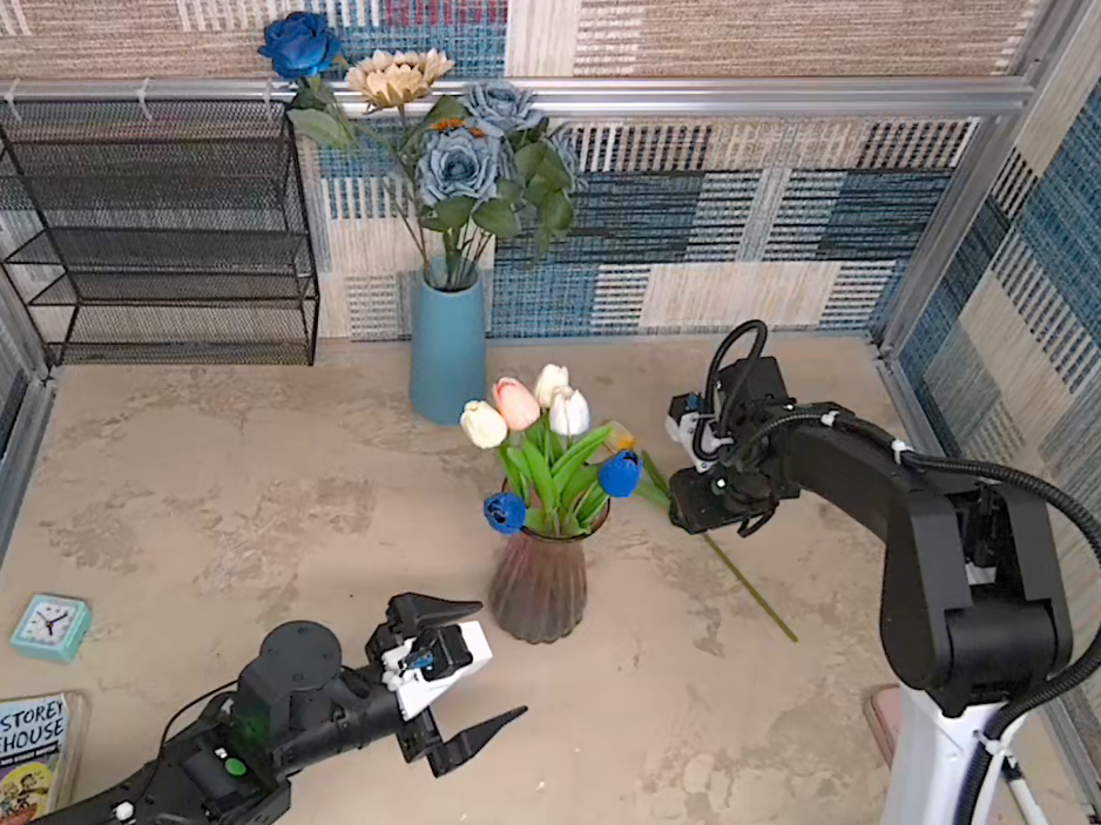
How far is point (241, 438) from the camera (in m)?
1.14
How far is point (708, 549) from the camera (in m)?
1.03
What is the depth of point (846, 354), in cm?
125.5
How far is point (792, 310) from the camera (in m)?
1.27
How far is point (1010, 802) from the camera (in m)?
0.85
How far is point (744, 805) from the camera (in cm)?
84.9
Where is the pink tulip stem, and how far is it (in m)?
(518, 401), 0.771 m
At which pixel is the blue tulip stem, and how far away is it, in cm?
(507, 513), 71.4 cm
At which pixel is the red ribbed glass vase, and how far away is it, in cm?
(540, 587), 98.6 cm
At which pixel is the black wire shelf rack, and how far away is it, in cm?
(135, 230), 113.0 cm
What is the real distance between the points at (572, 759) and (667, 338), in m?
0.64
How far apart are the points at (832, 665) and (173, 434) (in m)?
0.82
